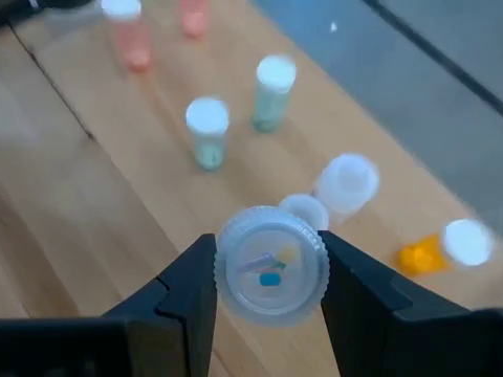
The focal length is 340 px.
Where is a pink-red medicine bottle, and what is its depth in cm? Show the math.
Position in the image: (136, 35)
Opposite edges: (113, 37), (146, 29)
Size in pixels = sqrt((146 - 113)**2 + (37 - 29)**2) = 34 px
True size ~ 2.6 cm
Depth = focal length * true size / size in pixels = 340 * 2.6 / 34 = 26.0 cm
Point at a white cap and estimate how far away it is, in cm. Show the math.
Position in the image: (466, 236)
Opposite edges: (442, 242), (493, 242)
Size in pixels = 493 - 442 = 51 px
True size ~ 2.8 cm
Depth = focal length * true size / size in pixels = 340 * 2.8 / 51 = 18.7 cm
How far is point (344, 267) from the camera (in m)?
0.080
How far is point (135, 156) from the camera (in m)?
0.267
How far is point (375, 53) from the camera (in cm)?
161.4
